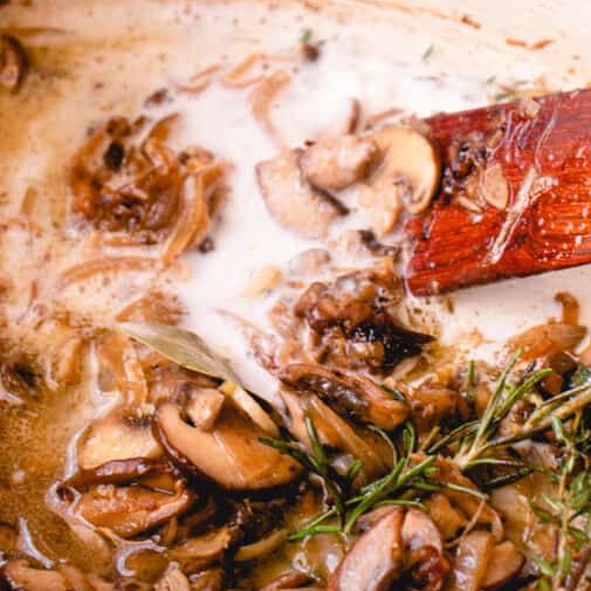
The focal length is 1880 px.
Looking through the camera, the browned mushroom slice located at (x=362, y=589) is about 47.8 centimetres away.
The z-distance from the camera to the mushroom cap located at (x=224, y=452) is 52.7 centimetres.
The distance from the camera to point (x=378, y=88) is 63.9 centimetres.
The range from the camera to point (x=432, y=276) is 57.9 centimetres.
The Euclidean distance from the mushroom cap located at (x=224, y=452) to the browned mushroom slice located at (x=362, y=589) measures 6.9 centimetres.
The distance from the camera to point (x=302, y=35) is 65.3 centimetres.
